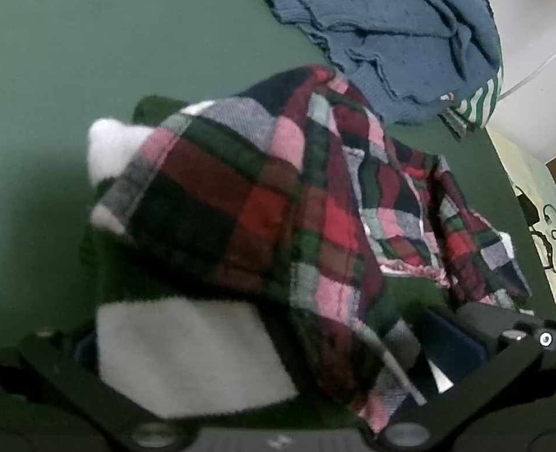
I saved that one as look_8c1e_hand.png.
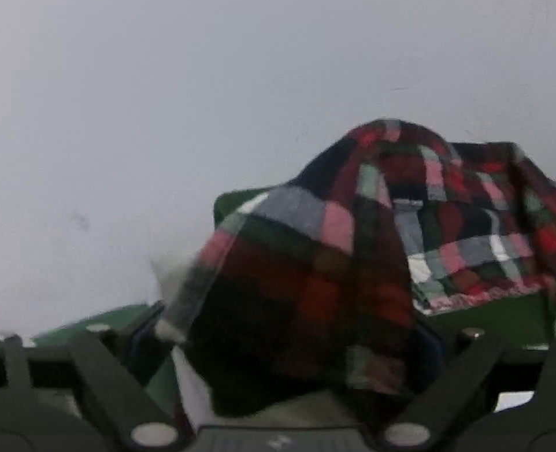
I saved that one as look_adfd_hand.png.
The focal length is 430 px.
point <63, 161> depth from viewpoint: 22.5 cm
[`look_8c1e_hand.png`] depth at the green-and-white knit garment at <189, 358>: 9.9 cm
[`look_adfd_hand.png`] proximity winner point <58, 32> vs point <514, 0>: point <58, 32>
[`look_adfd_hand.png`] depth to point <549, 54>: 26.6 cm
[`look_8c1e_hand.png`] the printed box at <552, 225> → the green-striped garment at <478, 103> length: 70.0 cm
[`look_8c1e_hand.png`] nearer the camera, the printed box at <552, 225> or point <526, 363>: point <526, 363>
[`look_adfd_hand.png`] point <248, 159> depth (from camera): 25.9 cm
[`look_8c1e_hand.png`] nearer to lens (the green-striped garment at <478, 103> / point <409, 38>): point <409, 38>
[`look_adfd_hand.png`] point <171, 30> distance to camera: 19.7 cm
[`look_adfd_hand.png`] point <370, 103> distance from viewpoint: 25.7 cm
